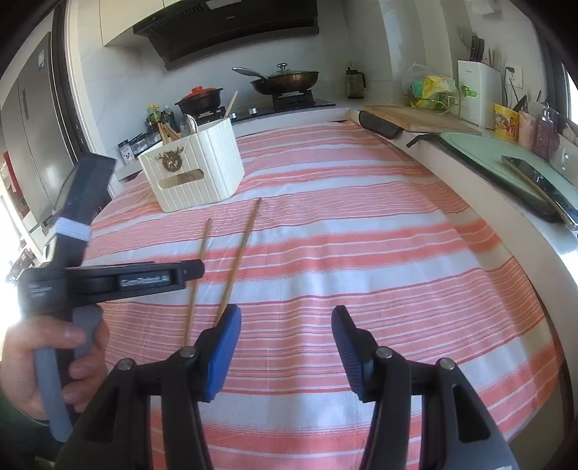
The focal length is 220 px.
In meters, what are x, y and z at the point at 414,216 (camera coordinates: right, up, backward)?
(0.159, 0.041, -0.238)

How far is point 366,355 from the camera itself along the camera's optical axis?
7.3cm

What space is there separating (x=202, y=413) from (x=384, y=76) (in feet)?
3.683

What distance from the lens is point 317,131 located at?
23.30 inches

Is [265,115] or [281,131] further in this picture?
[265,115]

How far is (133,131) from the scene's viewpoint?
0.844 meters

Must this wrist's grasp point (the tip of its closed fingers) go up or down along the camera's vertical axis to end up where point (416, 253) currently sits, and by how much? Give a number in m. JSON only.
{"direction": "up", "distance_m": 0.033}

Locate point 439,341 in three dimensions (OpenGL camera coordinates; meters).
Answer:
(0.116, -0.070, -0.127)

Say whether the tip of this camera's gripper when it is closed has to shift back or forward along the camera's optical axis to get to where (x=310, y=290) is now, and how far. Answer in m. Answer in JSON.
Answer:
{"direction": "forward", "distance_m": 0.061}

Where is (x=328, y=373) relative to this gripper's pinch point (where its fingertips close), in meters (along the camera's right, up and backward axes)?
(0.029, -0.048, -0.004)

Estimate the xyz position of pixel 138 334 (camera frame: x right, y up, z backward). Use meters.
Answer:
(-0.149, -0.087, -0.178)

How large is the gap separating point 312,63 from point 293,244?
4.111ft

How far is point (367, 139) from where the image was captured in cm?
48.8

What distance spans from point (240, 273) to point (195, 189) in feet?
0.644

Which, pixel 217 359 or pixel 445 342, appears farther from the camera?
pixel 445 342

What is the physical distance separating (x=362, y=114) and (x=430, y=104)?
12.19 inches

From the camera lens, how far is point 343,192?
30.2cm

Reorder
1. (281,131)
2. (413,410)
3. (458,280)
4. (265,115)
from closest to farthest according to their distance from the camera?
(413,410) < (458,280) < (281,131) < (265,115)

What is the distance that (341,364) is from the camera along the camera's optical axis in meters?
0.137

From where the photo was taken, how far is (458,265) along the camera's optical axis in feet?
0.557

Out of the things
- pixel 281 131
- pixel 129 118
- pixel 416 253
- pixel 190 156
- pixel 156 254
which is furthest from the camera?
pixel 129 118

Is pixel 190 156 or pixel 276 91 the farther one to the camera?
pixel 276 91

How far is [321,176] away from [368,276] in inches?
8.57

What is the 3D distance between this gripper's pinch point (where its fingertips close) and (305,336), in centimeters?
4.3

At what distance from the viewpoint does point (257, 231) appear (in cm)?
27.0

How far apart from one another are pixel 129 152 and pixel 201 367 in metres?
1.077

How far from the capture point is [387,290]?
0.175 metres
